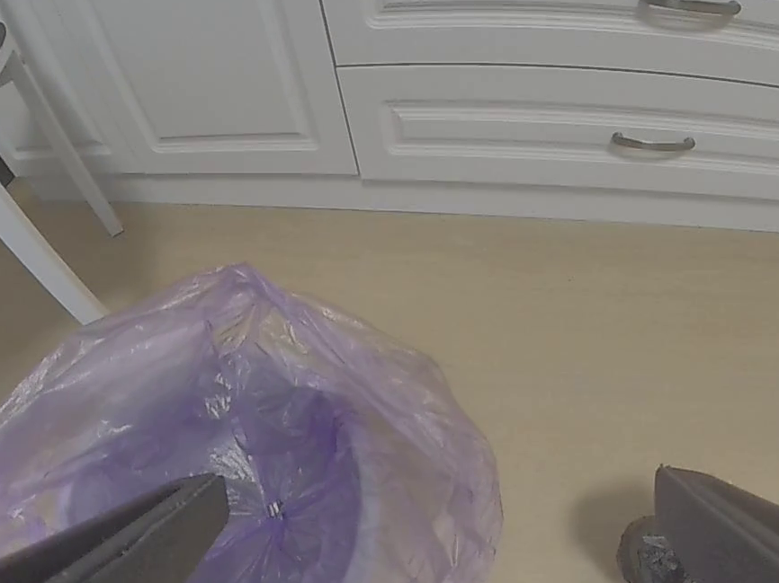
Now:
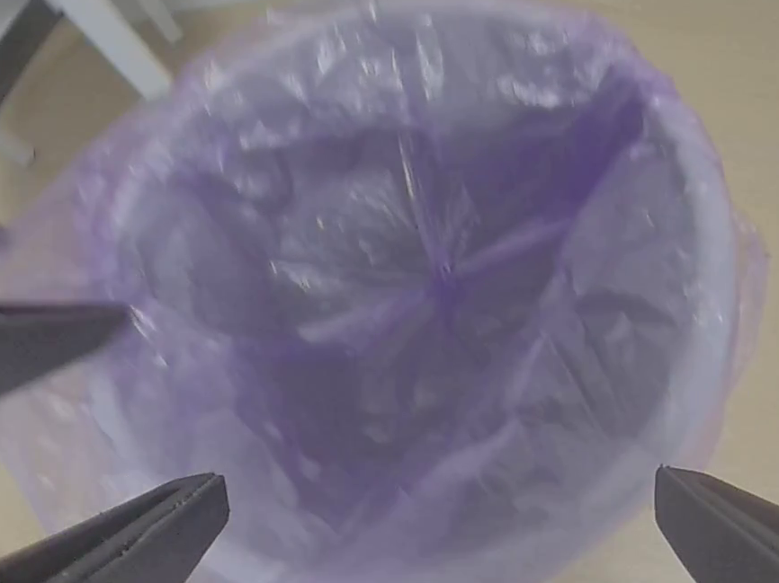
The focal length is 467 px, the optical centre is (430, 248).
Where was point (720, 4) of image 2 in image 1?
[555, 243]
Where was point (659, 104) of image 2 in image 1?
[359, 454]
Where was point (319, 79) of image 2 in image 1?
[194, 389]
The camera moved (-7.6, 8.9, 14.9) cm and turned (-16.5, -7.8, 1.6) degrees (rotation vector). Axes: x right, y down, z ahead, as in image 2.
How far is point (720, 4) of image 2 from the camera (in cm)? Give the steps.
Match in image 1: (555, 243)
Lens distortion: too large to triangulate
Depth by eye ≈ 46.3 cm
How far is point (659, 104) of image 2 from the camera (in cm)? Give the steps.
Match in image 1: (359, 454)
Lens distortion: too large to triangulate
Depth by eye ≈ 13.9 cm
